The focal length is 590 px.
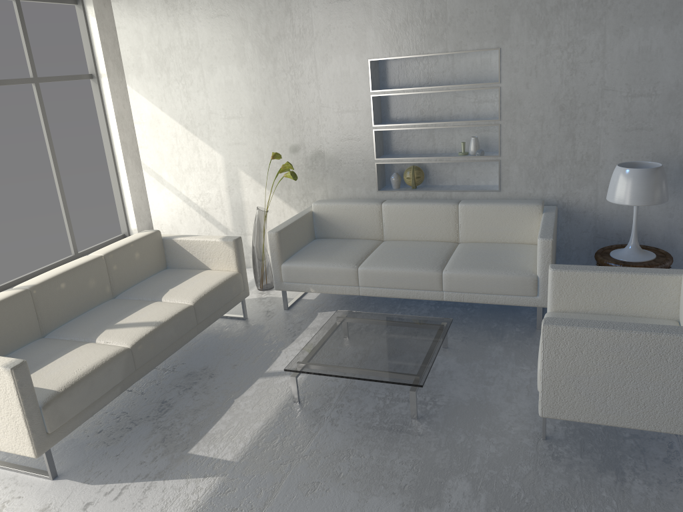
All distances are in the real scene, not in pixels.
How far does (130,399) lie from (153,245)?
3.96 ft

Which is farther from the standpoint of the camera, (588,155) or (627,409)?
(588,155)

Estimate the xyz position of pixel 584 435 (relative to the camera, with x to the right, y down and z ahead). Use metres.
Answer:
(1.08, 0.80, 2.64)

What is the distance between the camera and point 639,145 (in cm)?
387

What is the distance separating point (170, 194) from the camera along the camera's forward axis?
532 centimetres

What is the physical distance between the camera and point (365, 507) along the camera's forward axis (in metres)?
2.32

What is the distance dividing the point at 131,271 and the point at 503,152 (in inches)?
106

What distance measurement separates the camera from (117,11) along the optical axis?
492cm

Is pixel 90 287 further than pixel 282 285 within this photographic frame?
No

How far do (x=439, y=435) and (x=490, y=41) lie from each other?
2655 millimetres

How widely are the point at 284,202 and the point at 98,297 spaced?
1.80 m

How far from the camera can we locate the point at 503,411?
2.86 m

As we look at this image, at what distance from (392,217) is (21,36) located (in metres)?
3.78

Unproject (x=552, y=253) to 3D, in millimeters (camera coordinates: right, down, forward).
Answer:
(1240, -14, 3473)

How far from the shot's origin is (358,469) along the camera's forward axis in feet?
8.34

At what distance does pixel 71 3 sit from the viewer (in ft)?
19.0

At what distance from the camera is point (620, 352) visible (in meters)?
2.32

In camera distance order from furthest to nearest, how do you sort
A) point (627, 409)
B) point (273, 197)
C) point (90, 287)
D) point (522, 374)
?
1. point (273, 197)
2. point (90, 287)
3. point (522, 374)
4. point (627, 409)

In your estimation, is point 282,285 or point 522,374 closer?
point 522,374

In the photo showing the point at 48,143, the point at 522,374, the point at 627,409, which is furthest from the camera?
the point at 48,143

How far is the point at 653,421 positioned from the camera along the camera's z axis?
236 centimetres

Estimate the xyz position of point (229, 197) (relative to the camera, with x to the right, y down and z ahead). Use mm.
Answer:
(-971, -510, 5111)

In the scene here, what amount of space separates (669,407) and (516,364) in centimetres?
101
